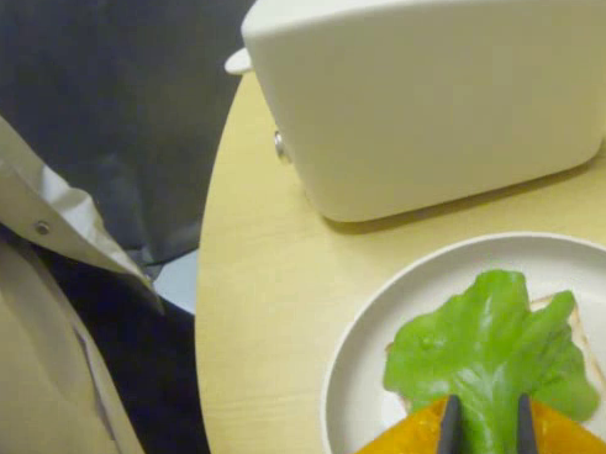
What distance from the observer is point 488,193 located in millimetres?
256

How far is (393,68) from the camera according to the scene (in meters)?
0.17

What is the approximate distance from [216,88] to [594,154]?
761mm

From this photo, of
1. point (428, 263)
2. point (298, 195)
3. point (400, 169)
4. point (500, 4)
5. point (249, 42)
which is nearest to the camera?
point (500, 4)

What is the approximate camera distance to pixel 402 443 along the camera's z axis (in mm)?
103

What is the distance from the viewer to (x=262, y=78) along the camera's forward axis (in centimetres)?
18.2

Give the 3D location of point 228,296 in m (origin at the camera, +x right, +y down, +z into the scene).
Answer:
(-0.056, 0.054, 0.287)

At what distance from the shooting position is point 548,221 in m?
0.23

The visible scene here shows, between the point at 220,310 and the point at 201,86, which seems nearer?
the point at 220,310

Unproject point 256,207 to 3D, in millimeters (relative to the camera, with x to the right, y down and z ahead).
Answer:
(-40, -17, 333)

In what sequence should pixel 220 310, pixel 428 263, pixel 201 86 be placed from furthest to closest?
pixel 201 86 > pixel 220 310 > pixel 428 263

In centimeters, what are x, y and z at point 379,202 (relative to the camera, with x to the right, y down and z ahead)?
(4.7, -1.7, 24.9)

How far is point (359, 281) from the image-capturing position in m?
0.25

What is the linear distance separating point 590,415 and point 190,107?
914 mm

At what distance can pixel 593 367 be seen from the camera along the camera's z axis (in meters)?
0.14

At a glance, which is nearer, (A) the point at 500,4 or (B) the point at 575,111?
(A) the point at 500,4

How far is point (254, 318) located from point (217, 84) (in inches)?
27.15

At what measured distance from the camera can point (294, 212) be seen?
31.2 cm

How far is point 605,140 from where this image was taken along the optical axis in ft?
0.82

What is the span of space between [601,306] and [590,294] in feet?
0.03

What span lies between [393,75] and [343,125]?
1.52 inches

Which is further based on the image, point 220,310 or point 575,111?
point 220,310

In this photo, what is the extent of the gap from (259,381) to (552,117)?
0.835 ft
